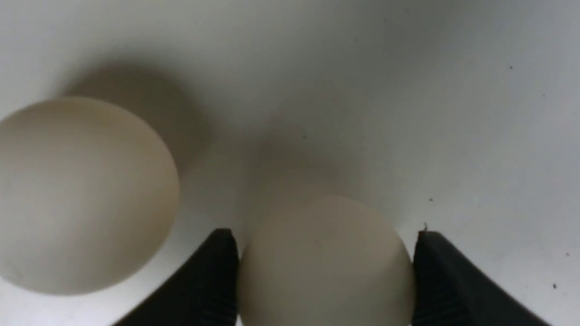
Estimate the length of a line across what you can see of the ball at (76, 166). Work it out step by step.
Actual span ≈ 3.7 cm
Opposite edges: (45, 292), (93, 99)
Span in the image = √((93 − 45)² + (292 − 99)²) = 199 px
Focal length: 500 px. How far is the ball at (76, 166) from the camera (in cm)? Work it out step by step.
Distance from the camera = focal length × actual span ÷ span in the image = 500 × 3.7 ÷ 199 = 9.3 cm
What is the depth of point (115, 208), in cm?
9.0
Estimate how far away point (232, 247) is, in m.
0.106
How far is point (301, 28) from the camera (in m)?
0.128
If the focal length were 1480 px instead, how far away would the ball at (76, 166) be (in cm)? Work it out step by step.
Distance from the camera = focal length × actual span ÷ span in the image = 1480 × 3.7 ÷ 199 = 27.5 cm
